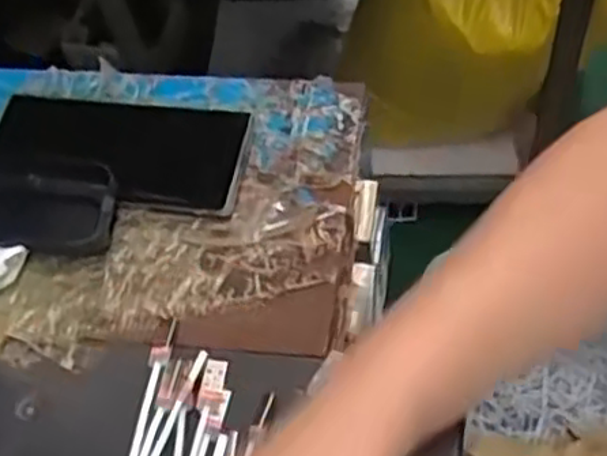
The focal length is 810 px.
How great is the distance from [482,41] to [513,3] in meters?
0.064

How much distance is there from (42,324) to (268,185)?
0.149 m

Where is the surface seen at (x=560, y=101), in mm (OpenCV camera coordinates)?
(373, -183, 1167)

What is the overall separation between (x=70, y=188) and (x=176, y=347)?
12.0 centimetres

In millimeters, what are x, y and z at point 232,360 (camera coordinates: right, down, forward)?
(-37, 70, 426)

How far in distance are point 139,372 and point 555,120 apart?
0.923 m

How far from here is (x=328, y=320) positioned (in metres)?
0.440

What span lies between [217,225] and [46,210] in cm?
10.2

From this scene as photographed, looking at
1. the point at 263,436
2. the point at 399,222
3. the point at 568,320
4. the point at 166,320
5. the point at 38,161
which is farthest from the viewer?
the point at 399,222

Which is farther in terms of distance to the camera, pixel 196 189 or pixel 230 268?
pixel 196 189

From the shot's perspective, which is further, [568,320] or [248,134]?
[248,134]

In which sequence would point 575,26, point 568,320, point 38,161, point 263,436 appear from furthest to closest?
point 575,26, point 38,161, point 263,436, point 568,320

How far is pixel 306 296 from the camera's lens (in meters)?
0.447

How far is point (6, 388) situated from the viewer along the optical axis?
442 millimetres

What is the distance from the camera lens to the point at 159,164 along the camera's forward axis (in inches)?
20.00

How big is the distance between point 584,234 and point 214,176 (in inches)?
9.34

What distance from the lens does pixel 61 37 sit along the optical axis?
5.385ft

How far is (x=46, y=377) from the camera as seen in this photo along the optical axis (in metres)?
0.443

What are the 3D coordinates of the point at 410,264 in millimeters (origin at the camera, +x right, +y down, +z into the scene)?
(174, 60, 1303)

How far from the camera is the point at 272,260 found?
460mm

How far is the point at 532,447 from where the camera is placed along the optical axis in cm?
56.5

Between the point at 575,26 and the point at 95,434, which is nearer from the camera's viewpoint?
the point at 95,434

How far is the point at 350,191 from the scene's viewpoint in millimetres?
476
